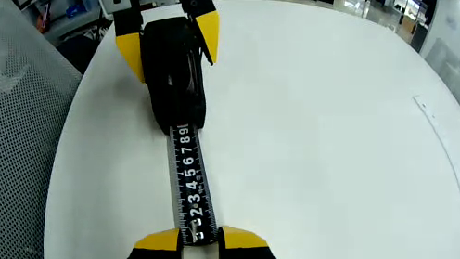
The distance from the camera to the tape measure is 12 centimetres.
